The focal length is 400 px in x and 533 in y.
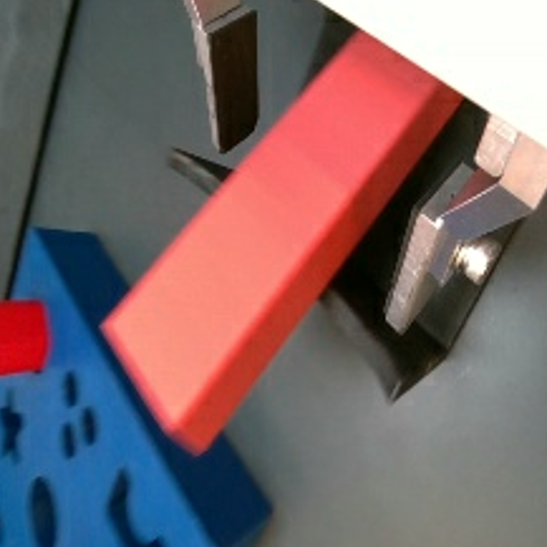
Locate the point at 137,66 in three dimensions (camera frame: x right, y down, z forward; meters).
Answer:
(-0.105, -0.120, 0.309)

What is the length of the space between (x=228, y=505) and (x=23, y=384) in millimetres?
190

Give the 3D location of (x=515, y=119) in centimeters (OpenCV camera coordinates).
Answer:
(4.2, -2.0, 6.7)

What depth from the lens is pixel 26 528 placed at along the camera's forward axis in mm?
299

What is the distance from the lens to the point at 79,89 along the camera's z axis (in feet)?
1.163

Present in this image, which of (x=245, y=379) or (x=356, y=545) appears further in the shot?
(x=356, y=545)

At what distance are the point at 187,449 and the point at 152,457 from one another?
2.1 cm

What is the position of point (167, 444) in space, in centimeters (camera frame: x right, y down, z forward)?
(-6.0, 7.3, 22.3)

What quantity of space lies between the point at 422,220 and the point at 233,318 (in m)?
0.059

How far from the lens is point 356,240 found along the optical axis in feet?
0.484

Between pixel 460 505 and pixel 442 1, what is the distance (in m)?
0.164

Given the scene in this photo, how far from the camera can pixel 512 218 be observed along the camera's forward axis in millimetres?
92

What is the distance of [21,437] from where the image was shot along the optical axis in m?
0.305

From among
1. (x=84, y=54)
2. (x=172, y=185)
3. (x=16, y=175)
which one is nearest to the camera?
(x=172, y=185)

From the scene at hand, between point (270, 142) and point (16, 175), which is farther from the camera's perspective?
point (16, 175)

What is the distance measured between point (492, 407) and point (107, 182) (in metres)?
0.300

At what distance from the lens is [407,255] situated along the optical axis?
115 millimetres

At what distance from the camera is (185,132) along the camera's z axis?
0.911 ft

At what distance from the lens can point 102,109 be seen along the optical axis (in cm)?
33.5

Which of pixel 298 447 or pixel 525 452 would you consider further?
pixel 298 447

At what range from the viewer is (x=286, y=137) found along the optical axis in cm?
14.7

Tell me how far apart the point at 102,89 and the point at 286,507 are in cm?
28.6

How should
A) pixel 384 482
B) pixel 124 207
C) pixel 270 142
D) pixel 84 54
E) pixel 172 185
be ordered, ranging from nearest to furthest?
pixel 270 142
pixel 384 482
pixel 172 185
pixel 124 207
pixel 84 54
